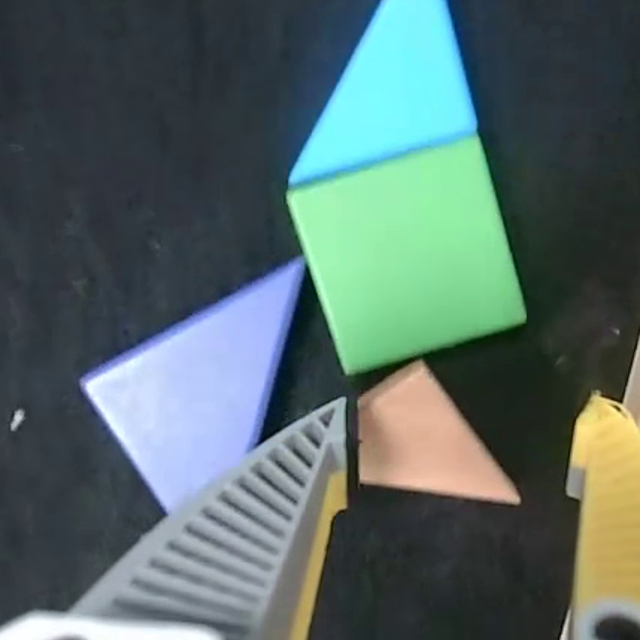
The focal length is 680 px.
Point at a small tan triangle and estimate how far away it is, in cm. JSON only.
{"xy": [424, 448], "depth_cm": 12.4}
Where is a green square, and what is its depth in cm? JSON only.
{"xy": [409, 254], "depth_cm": 11.6}
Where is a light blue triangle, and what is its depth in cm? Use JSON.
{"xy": [393, 78], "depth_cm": 11.0}
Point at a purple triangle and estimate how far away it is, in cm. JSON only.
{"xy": [200, 387], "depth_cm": 12.1}
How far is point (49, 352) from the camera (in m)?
0.127
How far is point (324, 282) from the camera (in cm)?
11.6
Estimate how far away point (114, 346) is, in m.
0.127
